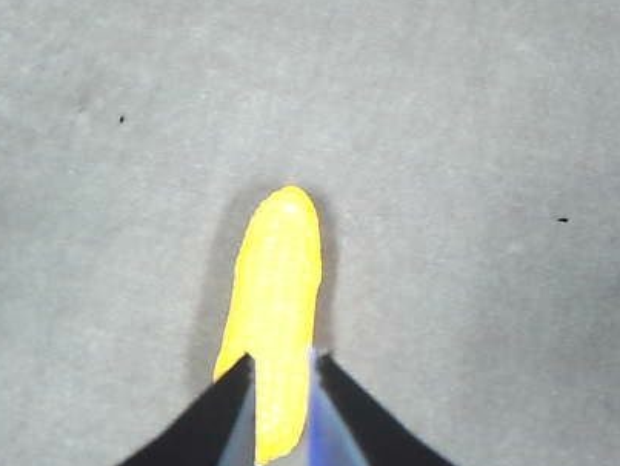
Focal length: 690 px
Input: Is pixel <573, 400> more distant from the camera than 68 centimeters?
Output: No.
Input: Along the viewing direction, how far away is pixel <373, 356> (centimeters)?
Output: Approximately 34 centimeters.
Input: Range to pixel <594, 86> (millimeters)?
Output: Approximately 398 millimeters.
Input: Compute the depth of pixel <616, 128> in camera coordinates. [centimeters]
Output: Approximately 39 centimeters.
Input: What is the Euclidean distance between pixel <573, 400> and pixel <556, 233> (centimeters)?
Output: Approximately 9 centimeters.
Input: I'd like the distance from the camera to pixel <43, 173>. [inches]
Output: Approximately 15 inches.
